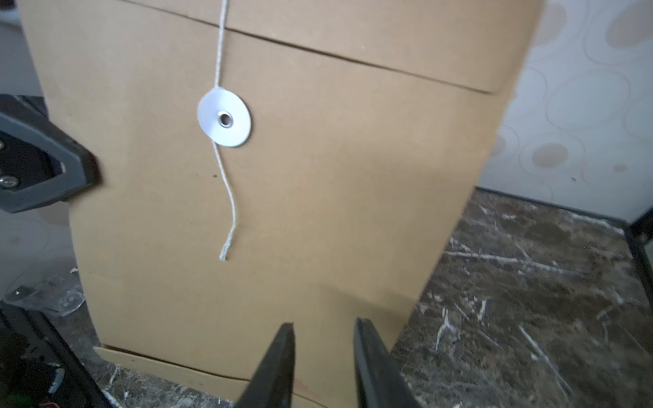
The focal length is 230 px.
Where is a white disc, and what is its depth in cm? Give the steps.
Position in the image: (223, 112)
Edge pixels: (207, 135), (242, 100)
Size in pixels = sqrt((242 - 207)^2 + (135 - 100)^2) = 49 px
Actual size: about 2.4 cm
Distance = focal length * actual size / size in pixels = 230 * 2.4 / 49 = 11.3 cm
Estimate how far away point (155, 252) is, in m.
0.149
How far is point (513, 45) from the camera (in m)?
0.081
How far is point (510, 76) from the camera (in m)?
0.085
